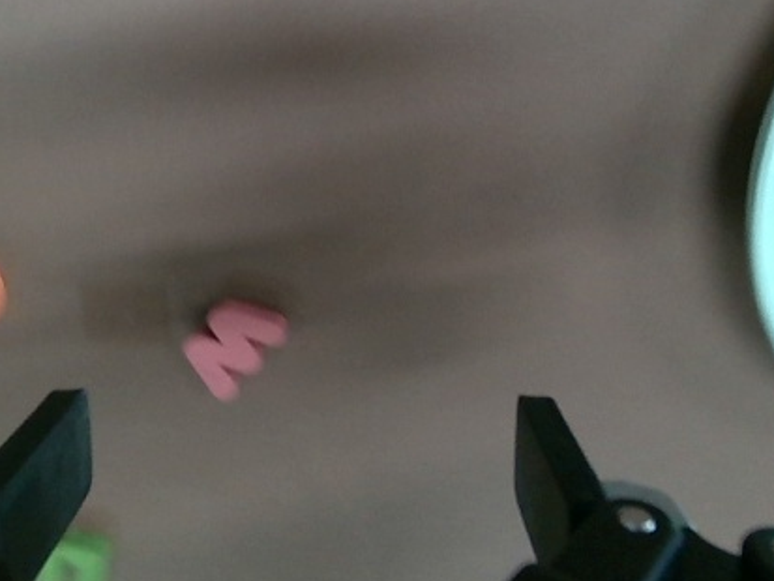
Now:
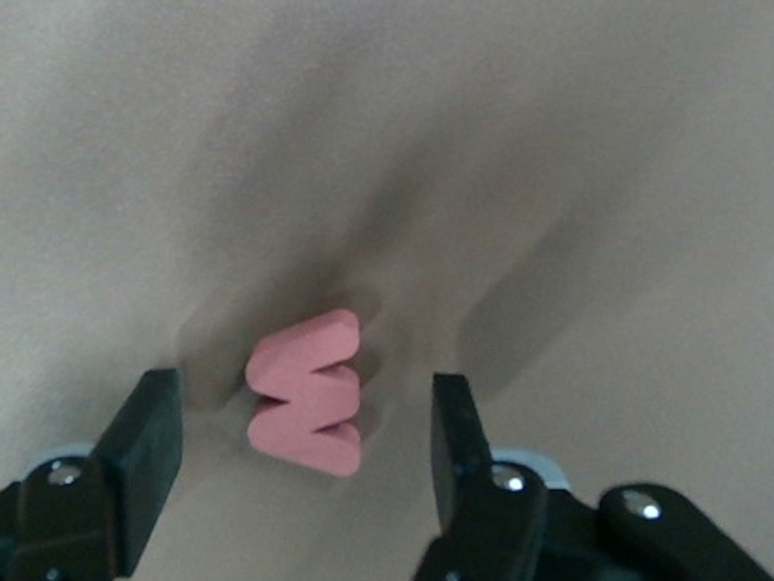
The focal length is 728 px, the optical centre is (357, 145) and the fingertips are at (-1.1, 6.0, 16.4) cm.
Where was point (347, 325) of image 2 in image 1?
[279, 326]
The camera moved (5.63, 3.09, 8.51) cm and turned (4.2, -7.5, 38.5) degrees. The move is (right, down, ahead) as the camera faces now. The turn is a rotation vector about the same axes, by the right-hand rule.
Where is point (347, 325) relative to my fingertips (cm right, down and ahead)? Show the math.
In image 1: (279, 326)
Lens distortion: small
With the camera's turn undone = (279, 326) rotated by (-4.2, 7.5, -38.5) degrees = (518, 359)
Disparity in x = 518 - 347 = 171 px
Pixels from centre = 518 - 357 = 161 px
Depth = (focal length * move right - pixels from centre * move ahead) / disparity = (728 * 5.63 - 161 * 8.51) / 171 = (4098.64 - 1370.11) / 171 = 2728.53 / 171 = 16.0 cm
Right of the camera = (x - centre x) * depth / focal length = (347 - 357) * 16.0 / 728 = -0.2 cm
Down from the camera = (y - centre y) * depth / focal length = (325 - 145) * 16.0 / 728 = 4.0 cm
From the fingertips = (right, down, depth) - fingertips = (-0.2, 4.0, 16.0) - (-1.1, 6.0, 16.4) = (0.9, -2.0, -0.4) cm
Would the fingertips close on that exact spot? no
